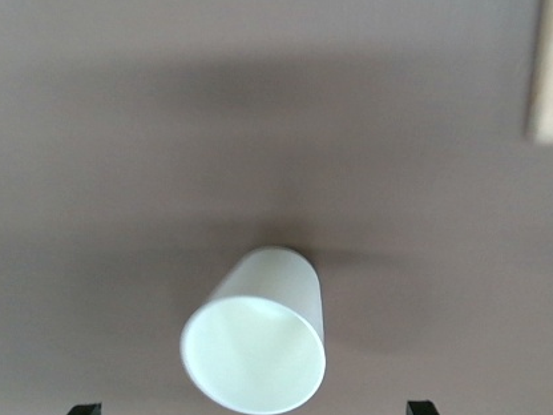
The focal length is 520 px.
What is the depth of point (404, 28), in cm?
27.1
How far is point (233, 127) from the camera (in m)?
0.304
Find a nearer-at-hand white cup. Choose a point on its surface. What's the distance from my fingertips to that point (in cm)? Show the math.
Where the fingertips would meet: pixel (255, 410), depth: about 16.4 cm
Nearer-at-hand white cup: pixel (246, 337), depth: about 30.2 cm
Forward = object depth - fingertip depth = 30.2 - 16.4 = 13.8 cm
Right of the fingertips: about -1.4 cm
Down from the fingertips: about 0.7 cm
Straight-line distance = sqrt(forward^2 + right^2 + down^2) = sqrt(13.8^2 + (-1.4)^2 + 0.7^2) = 13.9 cm
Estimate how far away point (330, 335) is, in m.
0.352
